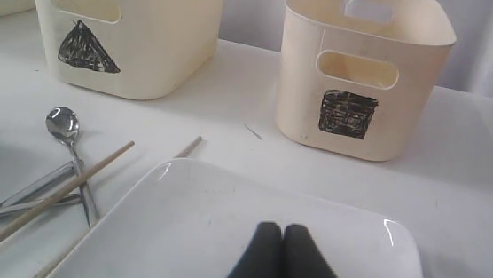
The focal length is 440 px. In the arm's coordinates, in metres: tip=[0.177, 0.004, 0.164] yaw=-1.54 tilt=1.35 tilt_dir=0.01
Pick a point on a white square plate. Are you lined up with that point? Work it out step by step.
White square plate: at (178, 252)
Going straight down, the gripper lands: below the image
Gap right in the image ≈ -0.058 m
Gap up in the image ≈ 0.147 m
Image right, in the arm's axes = (cos(yaw), sin(yaw)) = (cos(-1.54), sin(-1.54)) = (0.031, -1.000)
Image up, in the arm's axes = (-sin(yaw), cos(yaw)) = (1.000, 0.031)
Move = gap right · image right + gap up · image up = -0.058 · (0.031, -1.000) + 0.147 · (1.000, 0.031) = (0.145, 0.063) m
Goal = tip + move = (0.177, 0.004) + (0.145, 0.063) = (0.322, 0.067) m
Length of the move = √(0.145² + 0.063²) = 0.158 m
Lined up (within 0.02 m)? 0.158 ≥ 0.02, so no
